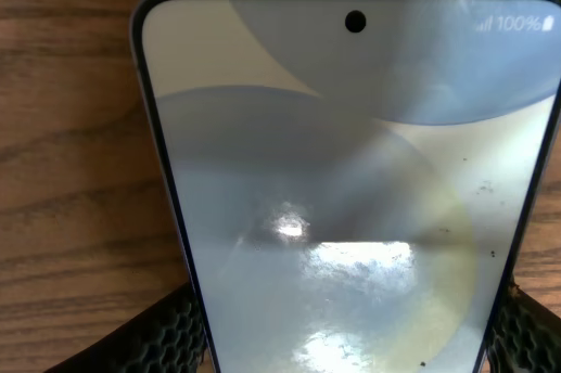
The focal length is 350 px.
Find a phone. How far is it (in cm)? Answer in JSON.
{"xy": [356, 103], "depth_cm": 6.0}
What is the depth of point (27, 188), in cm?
8.1
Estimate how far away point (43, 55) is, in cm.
6.7
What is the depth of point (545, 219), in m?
0.08
